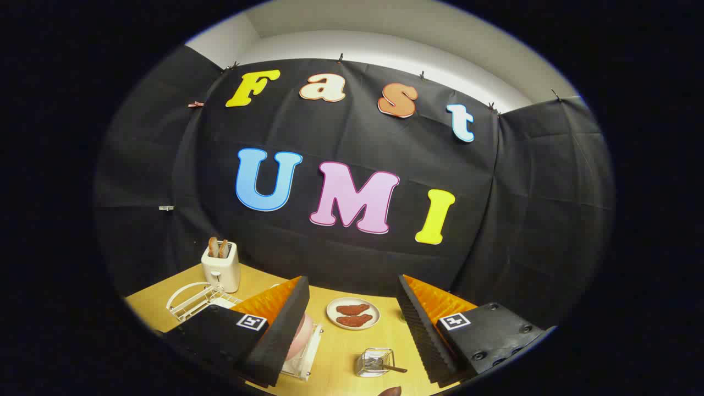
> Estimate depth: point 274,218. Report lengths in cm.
77.1 cm
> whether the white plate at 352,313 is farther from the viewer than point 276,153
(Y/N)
N
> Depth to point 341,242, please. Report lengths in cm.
80.5 cm
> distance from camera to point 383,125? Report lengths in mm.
761 mm
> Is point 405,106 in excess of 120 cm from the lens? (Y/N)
N
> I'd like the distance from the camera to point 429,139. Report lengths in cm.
78.8 cm
